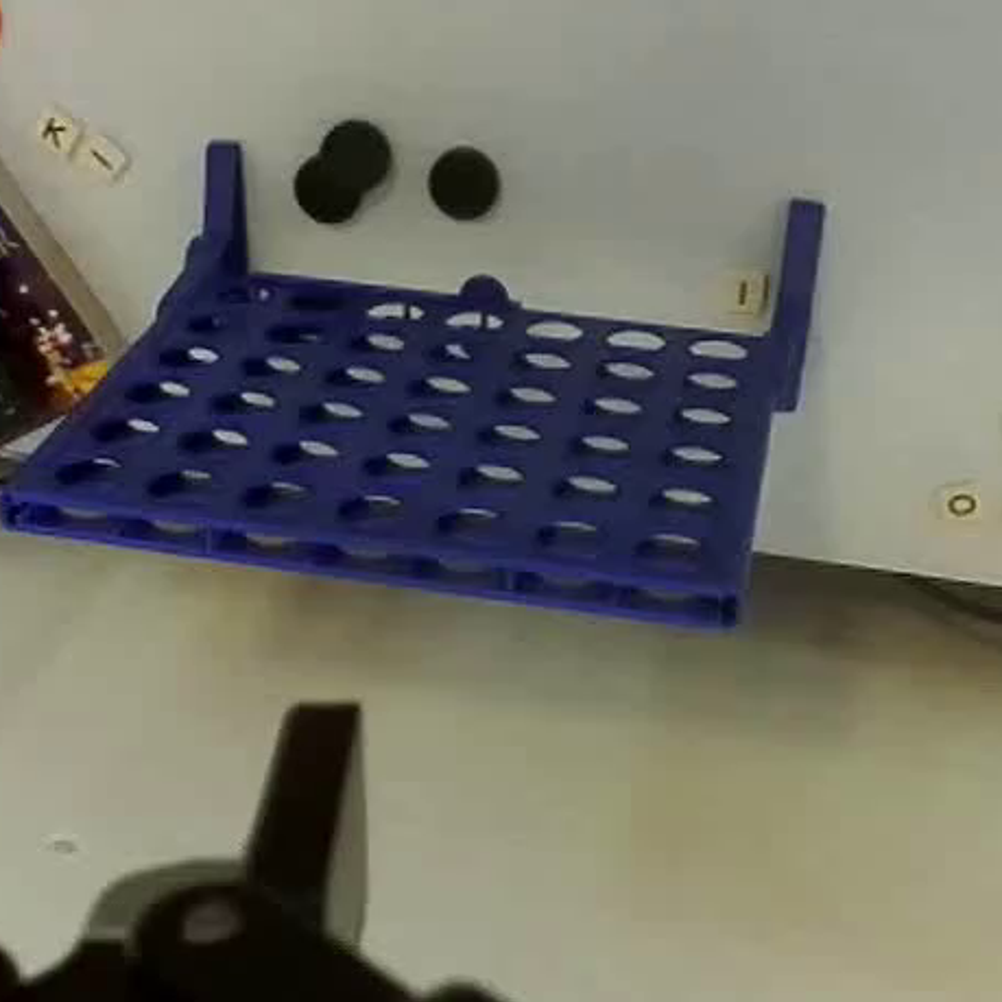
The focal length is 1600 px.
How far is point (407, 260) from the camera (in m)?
0.755
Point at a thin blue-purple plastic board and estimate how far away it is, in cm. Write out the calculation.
Location: (457, 442)
Endpoints: (149, 331), (772, 417)
Apparent size = √((772 − 149)² + (417 − 331)²) = 629 px
Real size ≈ 25.8 cm
Distance = focal length × real size / apparent size = 1600 × 25.8 / 629 = 65.6 cm
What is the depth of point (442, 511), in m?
0.564
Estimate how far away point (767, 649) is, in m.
0.802
